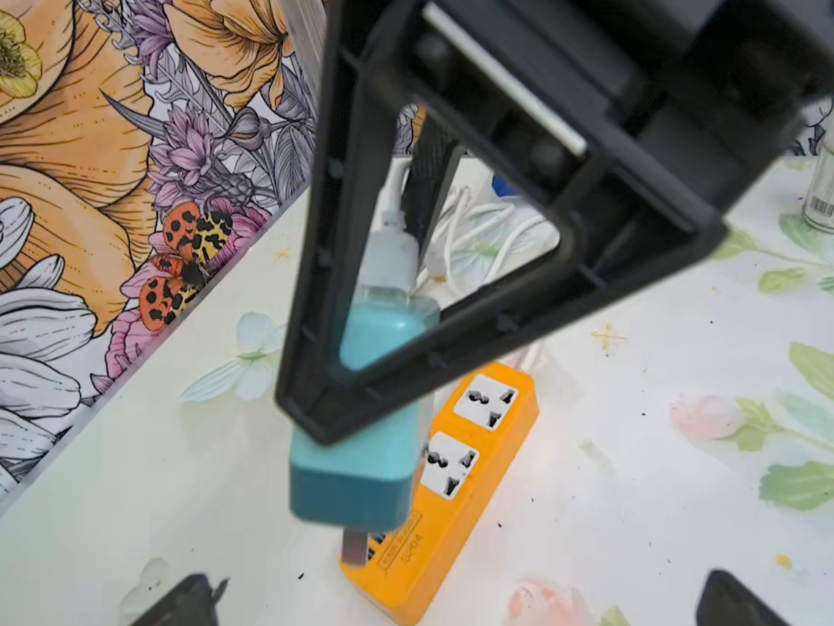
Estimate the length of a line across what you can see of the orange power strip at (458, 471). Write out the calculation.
True size ≈ 16.1 cm
Edges: (373, 602), (523, 372)
Size in the image = √((523 − 373)² + (602 − 372)²) = 275 px
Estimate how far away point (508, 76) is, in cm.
6.5
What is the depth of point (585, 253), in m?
0.07
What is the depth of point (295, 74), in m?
0.69
